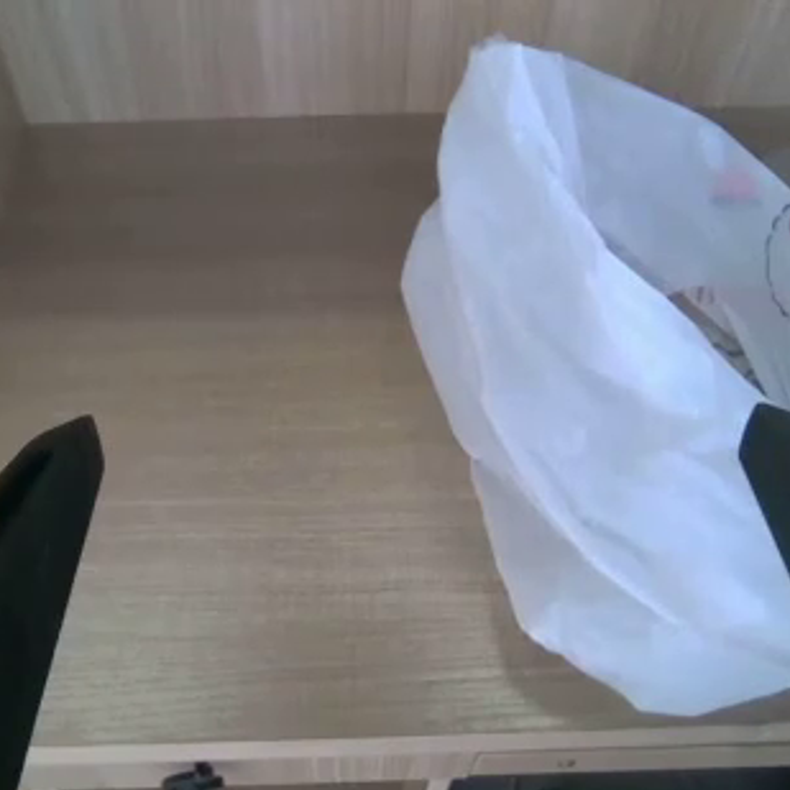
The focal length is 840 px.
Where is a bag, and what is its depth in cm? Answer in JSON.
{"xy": [622, 438], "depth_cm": 35.7}
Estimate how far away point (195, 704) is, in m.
0.391
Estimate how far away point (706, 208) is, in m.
0.484
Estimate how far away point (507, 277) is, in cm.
38.7
